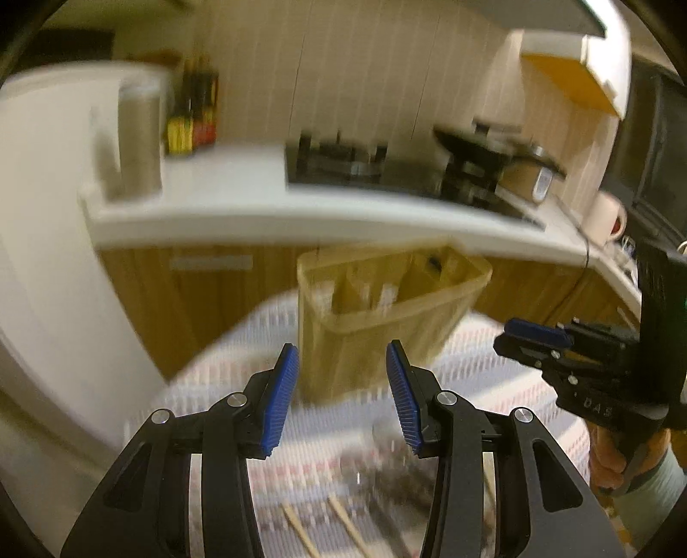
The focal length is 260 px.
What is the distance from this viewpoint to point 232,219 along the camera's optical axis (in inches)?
13.46

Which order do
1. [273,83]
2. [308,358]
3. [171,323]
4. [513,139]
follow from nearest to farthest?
1. [308,358]
2. [171,323]
3. [273,83]
4. [513,139]

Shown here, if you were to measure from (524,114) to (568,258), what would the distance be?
78.8 centimetres

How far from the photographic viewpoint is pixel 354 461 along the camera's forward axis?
22.4 centimetres

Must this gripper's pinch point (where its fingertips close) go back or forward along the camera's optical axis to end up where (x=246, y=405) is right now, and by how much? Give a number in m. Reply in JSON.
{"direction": "back", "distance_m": 0.058}

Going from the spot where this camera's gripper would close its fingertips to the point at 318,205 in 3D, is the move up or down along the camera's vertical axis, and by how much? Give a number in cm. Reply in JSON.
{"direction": "up", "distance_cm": 14.9}

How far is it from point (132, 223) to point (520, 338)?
48.6 centimetres

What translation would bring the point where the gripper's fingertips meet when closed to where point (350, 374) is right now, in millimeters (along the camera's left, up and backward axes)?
(-7, -48, -100)

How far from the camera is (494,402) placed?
290mm

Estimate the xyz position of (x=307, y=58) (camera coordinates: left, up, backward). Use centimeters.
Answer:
(11.2, 72.8, -62.0)

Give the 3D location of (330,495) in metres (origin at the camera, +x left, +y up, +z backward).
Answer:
(0.011, -0.203, -0.192)

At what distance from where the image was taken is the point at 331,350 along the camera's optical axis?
19.2 centimetres

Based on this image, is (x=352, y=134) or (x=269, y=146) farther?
(x=352, y=134)

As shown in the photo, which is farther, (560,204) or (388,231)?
(560,204)

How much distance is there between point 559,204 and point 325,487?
1.632 m

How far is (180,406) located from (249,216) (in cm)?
26.2

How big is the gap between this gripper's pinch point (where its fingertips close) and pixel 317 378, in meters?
0.117

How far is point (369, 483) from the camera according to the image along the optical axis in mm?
206

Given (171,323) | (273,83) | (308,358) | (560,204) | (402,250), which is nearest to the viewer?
(308,358)

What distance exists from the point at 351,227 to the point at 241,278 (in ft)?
0.654

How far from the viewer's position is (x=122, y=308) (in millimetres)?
397

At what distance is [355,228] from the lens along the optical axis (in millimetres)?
399

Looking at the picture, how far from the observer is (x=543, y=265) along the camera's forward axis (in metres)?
0.601

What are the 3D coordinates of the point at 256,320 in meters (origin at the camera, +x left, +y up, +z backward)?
(0.116, -0.051, -0.342)

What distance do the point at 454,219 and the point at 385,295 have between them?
0.860 feet

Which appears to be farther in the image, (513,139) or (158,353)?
(513,139)

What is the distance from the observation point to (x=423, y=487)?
0.203 m
